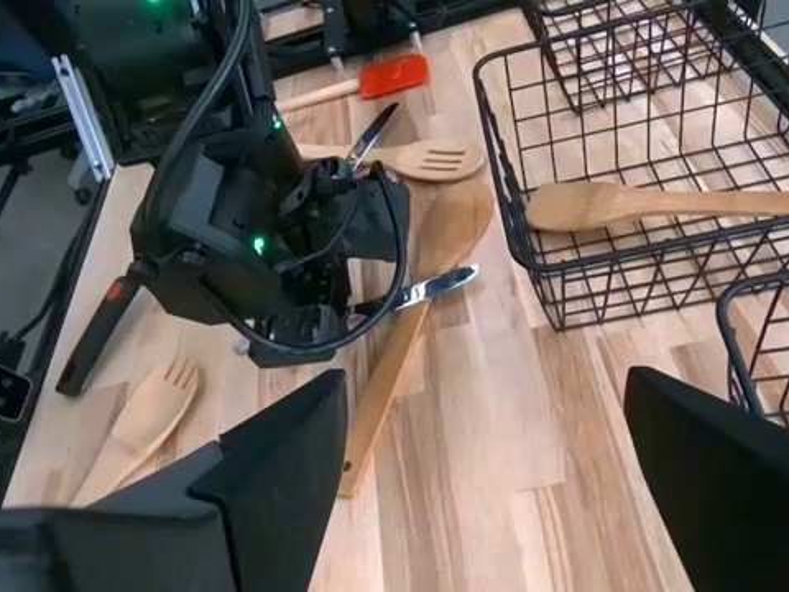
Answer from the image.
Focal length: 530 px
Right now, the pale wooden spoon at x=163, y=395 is 0.427 m from the gripper tips.
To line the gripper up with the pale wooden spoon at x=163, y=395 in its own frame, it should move 0.251 m left and 0.182 m down.
